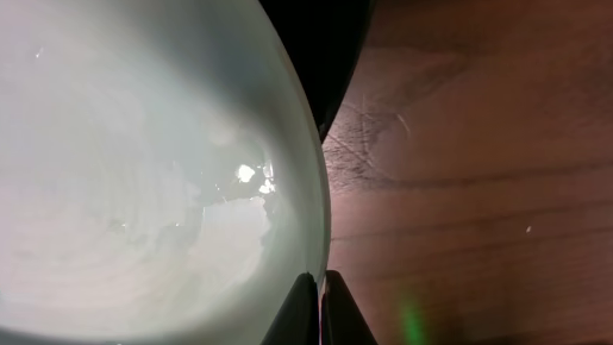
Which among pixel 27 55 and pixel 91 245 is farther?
pixel 91 245

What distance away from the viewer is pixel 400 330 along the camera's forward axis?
0.179 m

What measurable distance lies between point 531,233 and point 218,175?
11.8 cm

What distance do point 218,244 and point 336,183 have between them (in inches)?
1.76

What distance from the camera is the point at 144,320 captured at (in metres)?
0.147

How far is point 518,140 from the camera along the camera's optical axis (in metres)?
0.122

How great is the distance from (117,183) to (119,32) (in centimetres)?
4.6

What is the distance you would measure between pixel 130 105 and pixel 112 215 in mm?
39

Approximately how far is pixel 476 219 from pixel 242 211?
0.085 metres

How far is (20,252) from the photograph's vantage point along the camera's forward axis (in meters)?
0.131

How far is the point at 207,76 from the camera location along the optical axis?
4.08 inches

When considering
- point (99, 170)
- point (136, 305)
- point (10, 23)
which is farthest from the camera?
point (136, 305)

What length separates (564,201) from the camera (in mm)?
137

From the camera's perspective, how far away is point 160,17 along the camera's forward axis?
96mm

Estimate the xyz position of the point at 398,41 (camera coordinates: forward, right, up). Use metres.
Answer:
(0.103, 0.025, 0.036)

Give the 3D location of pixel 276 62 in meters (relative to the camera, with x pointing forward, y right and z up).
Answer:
(0.102, -0.008, 0.029)

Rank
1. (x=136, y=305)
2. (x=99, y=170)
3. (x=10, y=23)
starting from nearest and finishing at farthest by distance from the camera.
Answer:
1. (x=10, y=23)
2. (x=99, y=170)
3. (x=136, y=305)

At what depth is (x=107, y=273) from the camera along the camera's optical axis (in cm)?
13.6

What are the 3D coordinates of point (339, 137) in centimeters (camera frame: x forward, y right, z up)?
(11.9, 1.0, 1.1)

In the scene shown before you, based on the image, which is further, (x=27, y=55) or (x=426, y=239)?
(x=426, y=239)

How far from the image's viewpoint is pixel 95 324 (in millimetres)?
147

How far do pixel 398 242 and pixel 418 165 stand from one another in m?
0.035
